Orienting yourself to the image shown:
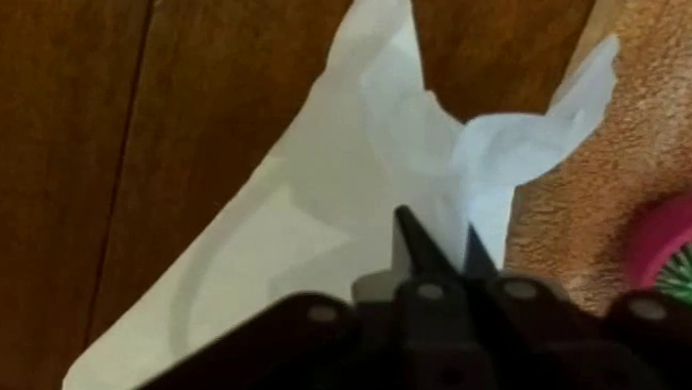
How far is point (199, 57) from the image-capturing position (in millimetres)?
260

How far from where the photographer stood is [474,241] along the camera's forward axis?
150mm

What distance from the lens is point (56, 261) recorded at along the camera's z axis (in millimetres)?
299

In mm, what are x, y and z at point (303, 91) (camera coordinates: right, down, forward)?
(-15, -36, 270)

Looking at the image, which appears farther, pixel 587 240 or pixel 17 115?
pixel 587 240

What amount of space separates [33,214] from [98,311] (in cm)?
5.1

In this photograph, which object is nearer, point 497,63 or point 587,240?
point 497,63

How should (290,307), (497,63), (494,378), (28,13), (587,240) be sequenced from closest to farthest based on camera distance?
(494,378) < (290,307) < (28,13) < (497,63) < (587,240)

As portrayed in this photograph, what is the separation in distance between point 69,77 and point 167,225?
2.67 inches

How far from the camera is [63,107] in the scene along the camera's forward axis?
26.6 centimetres

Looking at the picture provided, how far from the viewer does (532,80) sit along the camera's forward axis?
27.4cm

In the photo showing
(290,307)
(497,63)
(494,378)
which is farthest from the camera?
(497,63)

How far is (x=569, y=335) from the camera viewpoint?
117 millimetres

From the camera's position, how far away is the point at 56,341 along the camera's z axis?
32.0 centimetres

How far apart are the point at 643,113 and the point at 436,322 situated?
183mm

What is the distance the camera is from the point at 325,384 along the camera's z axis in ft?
0.39

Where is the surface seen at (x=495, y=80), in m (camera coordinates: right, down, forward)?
(0.051, -0.040, 0.273)

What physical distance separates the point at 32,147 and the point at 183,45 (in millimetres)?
69

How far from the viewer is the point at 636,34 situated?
260mm

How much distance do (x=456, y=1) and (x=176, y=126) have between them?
106mm

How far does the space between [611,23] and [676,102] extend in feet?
0.13

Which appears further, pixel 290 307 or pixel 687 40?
pixel 687 40

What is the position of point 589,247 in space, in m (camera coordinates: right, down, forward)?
(0.092, 0.019, 0.303)
